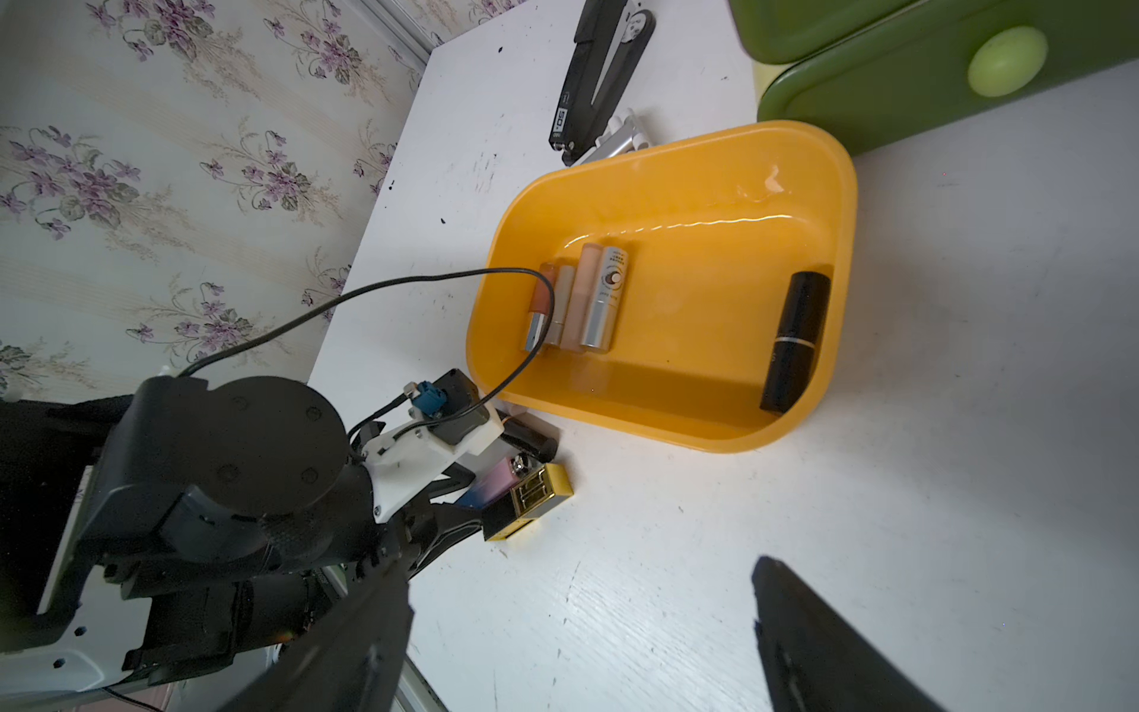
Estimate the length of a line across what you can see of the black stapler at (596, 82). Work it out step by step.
Physical span ≈ 5.4 cm
Edges: (568, 69), (622, 94)
Span in the image = √((622 - 568)² + (94 - 69)²) = 60 px
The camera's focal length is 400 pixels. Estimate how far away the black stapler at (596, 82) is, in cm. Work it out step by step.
Depth = focal length × physical span / span in the image = 400 × 5.4 / 60 = 36.0 cm
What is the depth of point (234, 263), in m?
0.60
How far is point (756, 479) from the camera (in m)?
0.23
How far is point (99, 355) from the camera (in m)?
0.51
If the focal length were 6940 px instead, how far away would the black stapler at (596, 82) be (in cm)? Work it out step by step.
Depth = focal length × physical span / span in the image = 6940 × 5.4 / 60 = 624.6 cm
